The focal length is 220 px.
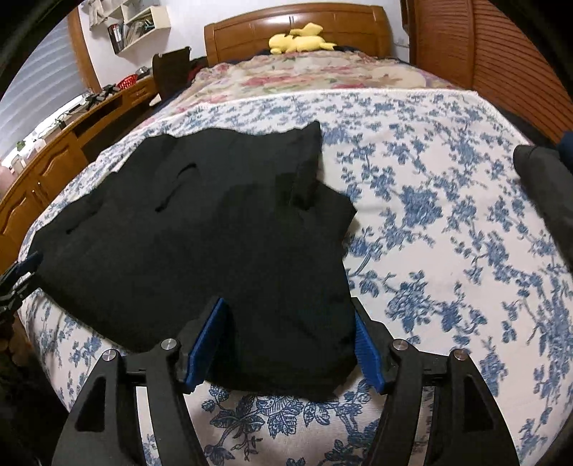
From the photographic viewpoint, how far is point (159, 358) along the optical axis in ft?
0.205

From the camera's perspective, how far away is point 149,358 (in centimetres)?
6.2

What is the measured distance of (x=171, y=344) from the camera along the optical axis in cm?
7.0

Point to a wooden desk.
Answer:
(54,158)

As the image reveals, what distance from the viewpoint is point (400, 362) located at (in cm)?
6.2

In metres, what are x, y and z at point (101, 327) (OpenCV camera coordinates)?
(-0.139, 0.063, 0.118)

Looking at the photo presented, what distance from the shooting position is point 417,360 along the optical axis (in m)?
0.060

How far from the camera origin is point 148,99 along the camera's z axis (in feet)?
4.073

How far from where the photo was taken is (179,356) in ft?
0.221

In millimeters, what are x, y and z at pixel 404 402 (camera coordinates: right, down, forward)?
(35, 46, 46)

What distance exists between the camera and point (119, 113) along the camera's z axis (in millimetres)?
1025
